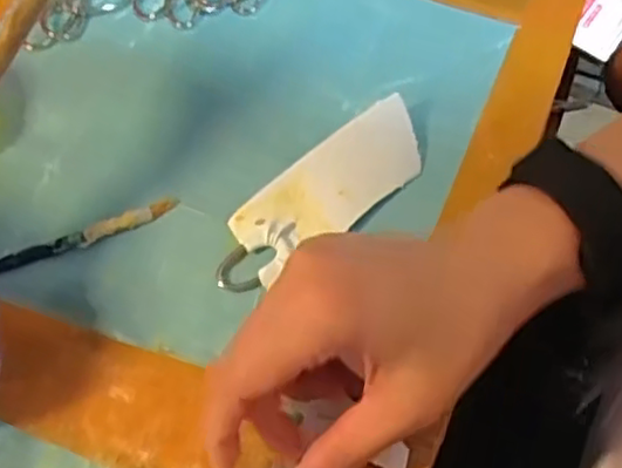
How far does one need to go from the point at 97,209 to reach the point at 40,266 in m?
0.036

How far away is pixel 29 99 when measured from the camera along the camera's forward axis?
0.377 meters

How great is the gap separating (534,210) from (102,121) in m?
0.208

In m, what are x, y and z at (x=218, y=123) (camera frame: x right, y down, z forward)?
(-0.044, -0.053, 0.372)

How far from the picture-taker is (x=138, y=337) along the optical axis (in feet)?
1.059

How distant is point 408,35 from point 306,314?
0.203 metres

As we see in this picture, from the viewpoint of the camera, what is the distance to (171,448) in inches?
11.94

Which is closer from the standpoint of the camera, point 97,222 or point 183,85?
point 97,222

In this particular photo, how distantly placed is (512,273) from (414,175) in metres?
0.106

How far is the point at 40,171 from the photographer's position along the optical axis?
0.359 metres

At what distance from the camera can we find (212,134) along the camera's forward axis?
369 mm

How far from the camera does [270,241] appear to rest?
0.338 metres

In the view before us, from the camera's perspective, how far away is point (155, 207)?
347 millimetres

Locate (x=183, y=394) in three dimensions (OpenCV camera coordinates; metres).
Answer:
(-0.052, 0.066, 0.311)

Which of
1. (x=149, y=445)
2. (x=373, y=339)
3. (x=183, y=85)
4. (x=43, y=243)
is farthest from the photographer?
(x=183, y=85)

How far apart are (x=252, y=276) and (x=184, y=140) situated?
79 mm

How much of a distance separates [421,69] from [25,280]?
21.4cm

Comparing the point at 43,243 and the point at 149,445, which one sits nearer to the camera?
the point at 149,445

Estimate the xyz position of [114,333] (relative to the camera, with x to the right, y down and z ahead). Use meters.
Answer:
(-0.083, 0.042, 0.323)

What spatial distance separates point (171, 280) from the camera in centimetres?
33.4

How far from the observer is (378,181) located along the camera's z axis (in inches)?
13.82

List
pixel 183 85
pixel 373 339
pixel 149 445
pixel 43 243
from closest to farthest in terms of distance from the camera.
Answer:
pixel 373 339, pixel 149 445, pixel 43 243, pixel 183 85

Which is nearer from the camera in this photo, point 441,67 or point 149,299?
point 149,299
